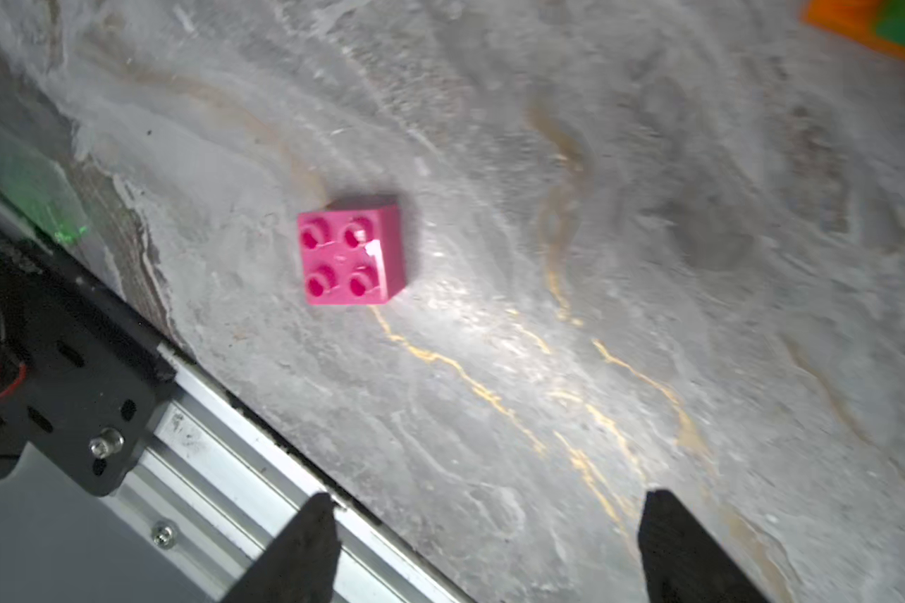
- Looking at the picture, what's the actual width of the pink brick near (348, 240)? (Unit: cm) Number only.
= 3.5
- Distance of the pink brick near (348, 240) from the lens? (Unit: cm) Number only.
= 16.5
